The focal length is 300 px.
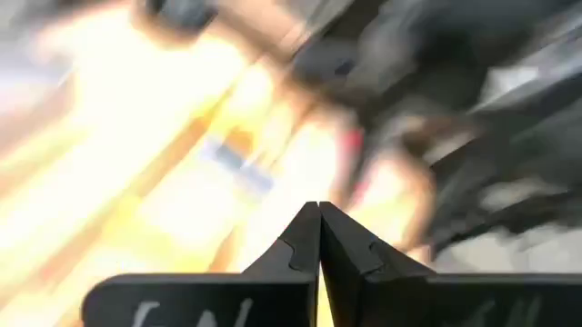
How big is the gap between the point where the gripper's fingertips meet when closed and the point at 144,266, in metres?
0.28

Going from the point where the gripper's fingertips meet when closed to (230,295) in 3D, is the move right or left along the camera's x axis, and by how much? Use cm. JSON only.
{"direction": "left", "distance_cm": 1.8}

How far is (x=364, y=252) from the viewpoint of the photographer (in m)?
0.07

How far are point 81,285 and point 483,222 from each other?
2.703 feet

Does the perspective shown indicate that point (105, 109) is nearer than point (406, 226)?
Yes

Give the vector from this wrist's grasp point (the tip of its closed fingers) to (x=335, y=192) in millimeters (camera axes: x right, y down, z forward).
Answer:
(64, 27, 412)

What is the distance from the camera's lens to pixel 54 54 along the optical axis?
0.39m

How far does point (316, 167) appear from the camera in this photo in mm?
529

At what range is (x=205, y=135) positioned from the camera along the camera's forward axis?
44.8 cm

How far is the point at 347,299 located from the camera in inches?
2.76

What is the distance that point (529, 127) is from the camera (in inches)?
21.57

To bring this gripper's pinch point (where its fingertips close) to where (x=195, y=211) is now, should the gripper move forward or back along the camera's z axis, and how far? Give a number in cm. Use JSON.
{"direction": "forward", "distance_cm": 26.9}

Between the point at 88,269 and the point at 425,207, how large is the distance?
0.60 metres

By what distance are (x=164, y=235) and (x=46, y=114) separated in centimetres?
20.2

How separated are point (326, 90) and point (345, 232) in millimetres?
599

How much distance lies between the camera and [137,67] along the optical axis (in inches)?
17.78

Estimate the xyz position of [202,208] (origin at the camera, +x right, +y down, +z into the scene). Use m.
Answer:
(-0.119, 0.055, 0.385)

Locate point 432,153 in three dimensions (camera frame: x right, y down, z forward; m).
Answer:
(0.321, -0.028, 0.677)

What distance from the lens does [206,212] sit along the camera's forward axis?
15.19 inches

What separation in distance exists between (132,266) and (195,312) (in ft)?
1.09

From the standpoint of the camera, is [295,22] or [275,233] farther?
[295,22]

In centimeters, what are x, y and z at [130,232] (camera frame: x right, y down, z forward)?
(-18.3, 7.4, 32.9)

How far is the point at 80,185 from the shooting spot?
32.8cm

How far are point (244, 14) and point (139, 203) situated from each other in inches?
19.47

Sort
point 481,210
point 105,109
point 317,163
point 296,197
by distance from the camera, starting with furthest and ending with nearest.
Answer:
point 481,210 → point 317,163 → point 296,197 → point 105,109

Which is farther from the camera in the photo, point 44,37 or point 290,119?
point 290,119

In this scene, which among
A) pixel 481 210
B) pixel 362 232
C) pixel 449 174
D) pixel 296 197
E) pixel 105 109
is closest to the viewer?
pixel 362 232
